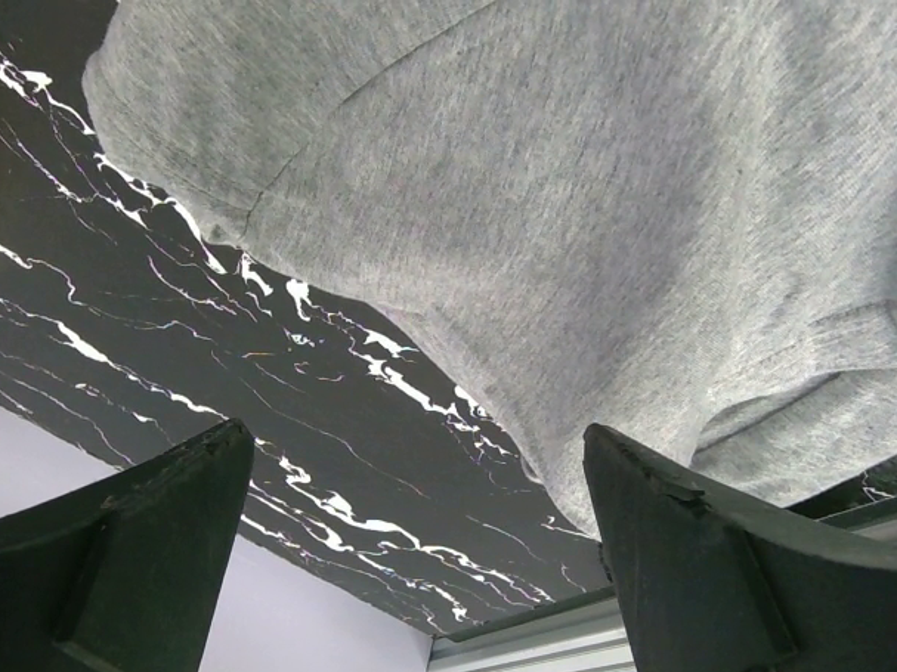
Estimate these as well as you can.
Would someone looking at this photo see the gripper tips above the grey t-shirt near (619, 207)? no
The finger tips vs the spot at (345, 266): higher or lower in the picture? lower
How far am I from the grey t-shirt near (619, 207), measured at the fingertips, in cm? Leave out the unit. 7.5
